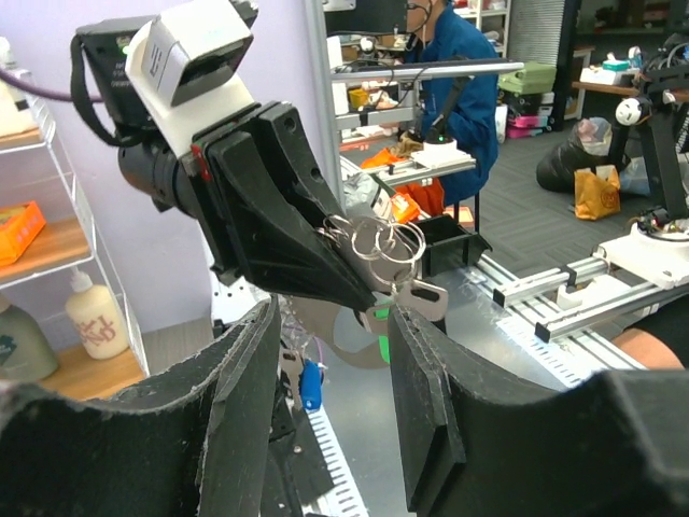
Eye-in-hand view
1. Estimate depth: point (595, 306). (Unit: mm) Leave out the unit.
716
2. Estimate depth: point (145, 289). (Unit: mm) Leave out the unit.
817
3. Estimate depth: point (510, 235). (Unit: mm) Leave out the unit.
2694
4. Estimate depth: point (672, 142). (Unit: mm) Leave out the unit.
686
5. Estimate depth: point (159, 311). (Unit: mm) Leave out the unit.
840
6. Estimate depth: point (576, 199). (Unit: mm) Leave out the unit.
2860
